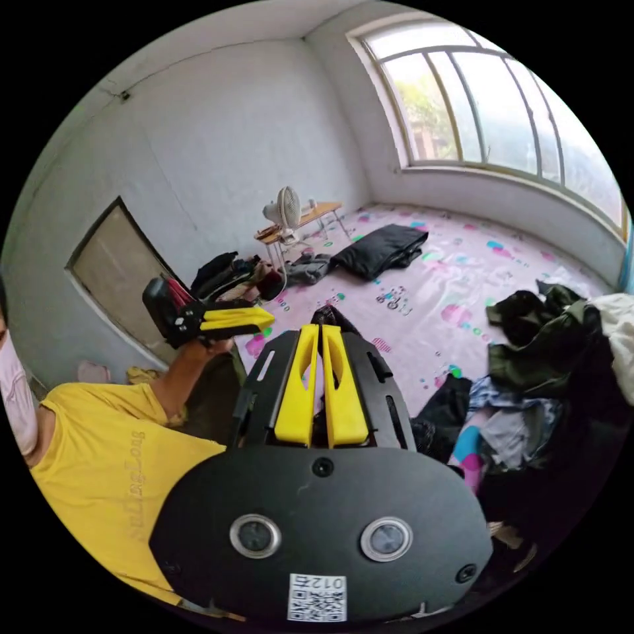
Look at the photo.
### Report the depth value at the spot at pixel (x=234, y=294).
139.4 centimetres or so.

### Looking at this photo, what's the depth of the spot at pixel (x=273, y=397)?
Approximately 7.1 centimetres.

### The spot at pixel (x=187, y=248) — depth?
Around 146.7 centimetres.

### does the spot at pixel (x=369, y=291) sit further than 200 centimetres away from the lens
no

